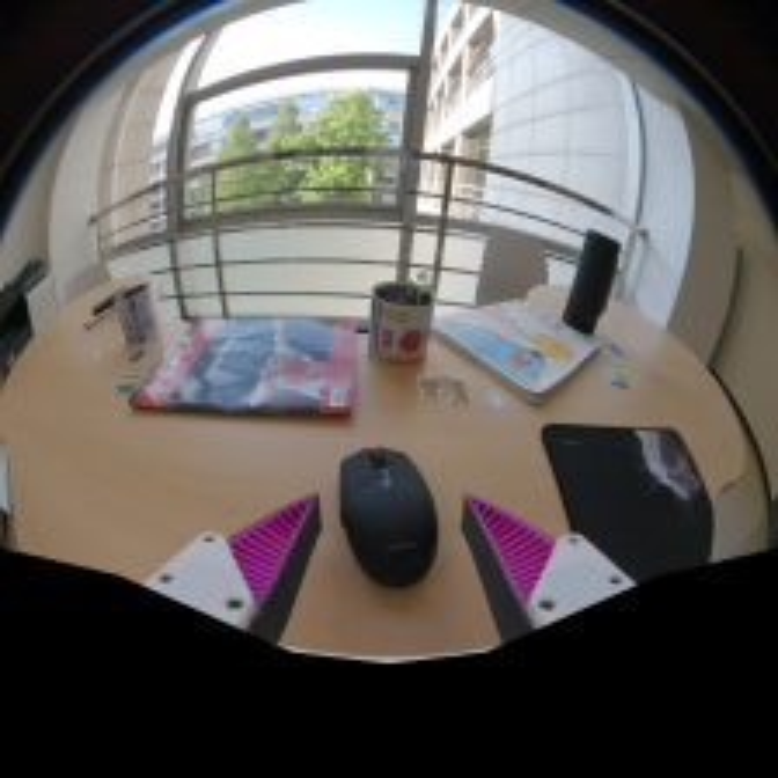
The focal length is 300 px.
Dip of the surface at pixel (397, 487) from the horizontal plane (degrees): 10
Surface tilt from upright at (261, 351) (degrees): 89
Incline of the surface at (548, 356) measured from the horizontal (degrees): 0
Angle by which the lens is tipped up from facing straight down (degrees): 51
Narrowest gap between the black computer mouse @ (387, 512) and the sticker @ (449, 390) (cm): 10.5
